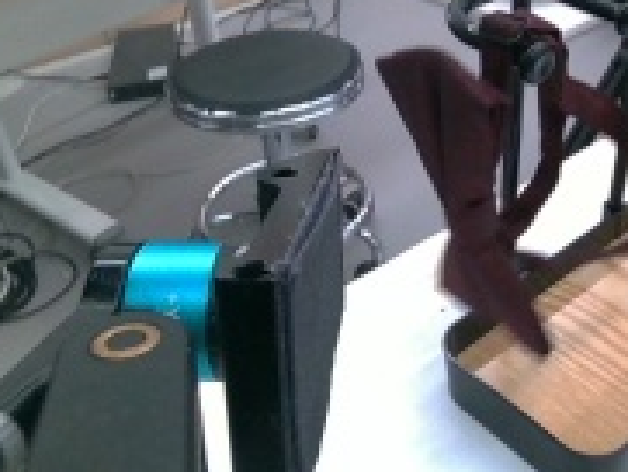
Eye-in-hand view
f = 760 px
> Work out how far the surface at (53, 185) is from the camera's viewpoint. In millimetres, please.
1729 mm
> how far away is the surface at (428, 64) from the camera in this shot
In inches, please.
9.4 in
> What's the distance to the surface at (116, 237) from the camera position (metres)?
1.605 m
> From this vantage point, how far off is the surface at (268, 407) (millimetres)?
79 mm
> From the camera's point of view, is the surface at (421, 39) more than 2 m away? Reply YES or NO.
YES
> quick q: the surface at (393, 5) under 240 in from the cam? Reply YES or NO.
YES
